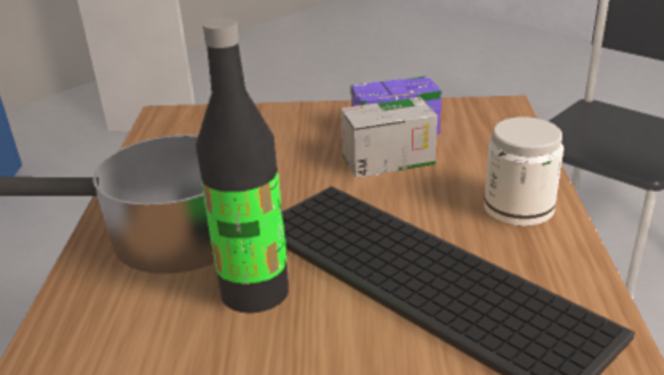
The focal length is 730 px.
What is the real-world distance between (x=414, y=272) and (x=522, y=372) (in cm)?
17.9

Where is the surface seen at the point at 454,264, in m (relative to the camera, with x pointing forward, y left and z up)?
(0.804, -0.137, -0.086)

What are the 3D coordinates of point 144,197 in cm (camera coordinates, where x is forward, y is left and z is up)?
(95.5, 24.3, -1.4)

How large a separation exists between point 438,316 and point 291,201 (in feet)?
1.02

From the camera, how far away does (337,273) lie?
81.0 cm

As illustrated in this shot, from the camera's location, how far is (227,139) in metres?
0.68

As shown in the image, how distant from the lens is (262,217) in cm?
72.1

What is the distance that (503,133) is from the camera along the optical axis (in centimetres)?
86.6

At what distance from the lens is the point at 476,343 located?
695 millimetres

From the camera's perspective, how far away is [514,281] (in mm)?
771

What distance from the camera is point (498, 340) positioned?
69.3cm

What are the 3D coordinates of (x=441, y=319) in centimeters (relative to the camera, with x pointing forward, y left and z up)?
(72.3, -11.1, -13.4)

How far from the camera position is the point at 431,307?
74.1 cm

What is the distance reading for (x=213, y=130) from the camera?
68.2cm
